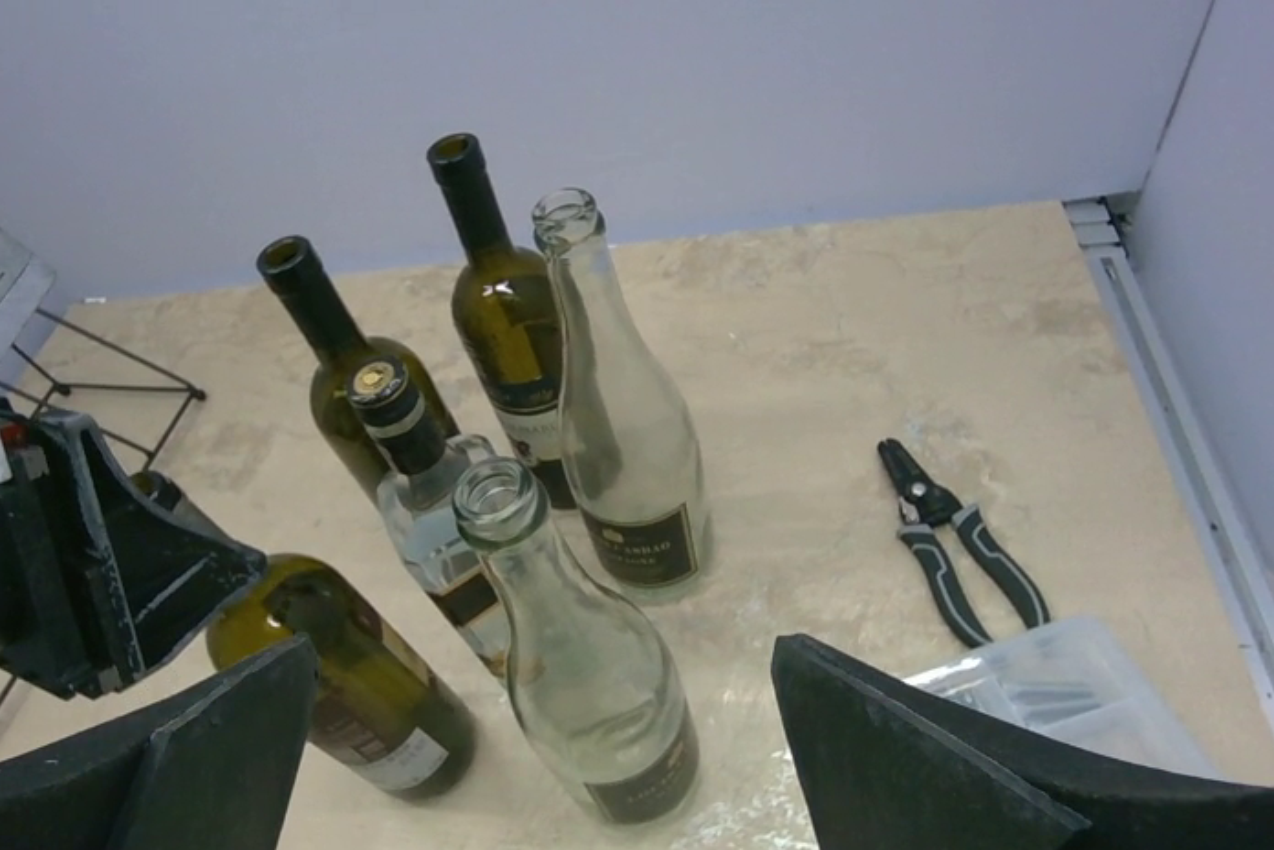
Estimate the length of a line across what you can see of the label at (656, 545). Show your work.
Real size ≈ 6.0 cm
Opposite edges: (595, 549), (690, 544)
Apparent size = √((690 − 595)² + (549 − 544)²) = 95 px
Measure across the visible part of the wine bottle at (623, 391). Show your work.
Real size ≈ 6.3 cm
Opposite edges: (560, 412), (669, 376)
Apparent size = √((669 − 560)² + (412 − 376)²) = 115 px
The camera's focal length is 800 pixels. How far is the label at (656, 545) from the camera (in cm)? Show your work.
Depth = focal length × real size ÷ apparent size = 800 × 6.0 ÷ 95 = 50.5 cm
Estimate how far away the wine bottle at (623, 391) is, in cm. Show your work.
Depth = focal length × real size ÷ apparent size = 800 × 6.3 ÷ 115 = 43.8 cm
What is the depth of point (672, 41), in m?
0.653
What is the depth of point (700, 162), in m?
0.735
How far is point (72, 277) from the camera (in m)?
0.978
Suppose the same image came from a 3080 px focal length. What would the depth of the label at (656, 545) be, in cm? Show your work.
Depth = focal length × real size ÷ apparent size = 3080 × 6.0 ÷ 95 = 194.5 cm
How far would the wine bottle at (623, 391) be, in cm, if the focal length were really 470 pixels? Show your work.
Depth = focal length × real size ÷ apparent size = 470 × 6.3 ÷ 115 = 25.7 cm
